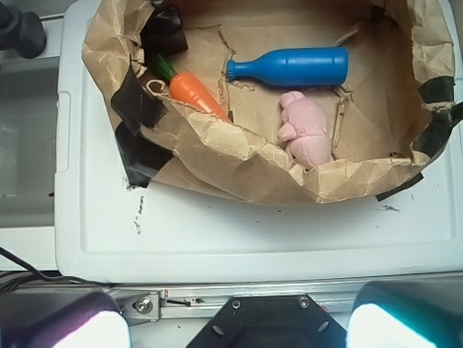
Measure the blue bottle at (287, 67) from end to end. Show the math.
Real size ~ 11.4 cm
Edge pixels: (226, 70), (348, 66)
Size in pixels = sqrt((348 - 226)**2 + (70 - 66)**2) = 122 px
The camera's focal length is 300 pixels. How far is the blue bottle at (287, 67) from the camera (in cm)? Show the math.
Depth = focal length * real size / size in pixels = 300 * 11.4 / 122 = 28.0 cm
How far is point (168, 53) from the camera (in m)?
0.293
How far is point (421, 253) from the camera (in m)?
0.285
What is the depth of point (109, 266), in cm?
29.1
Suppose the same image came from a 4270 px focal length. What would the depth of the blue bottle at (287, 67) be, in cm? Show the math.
Depth = focal length * real size / size in pixels = 4270 * 11.4 / 122 = 399.0 cm
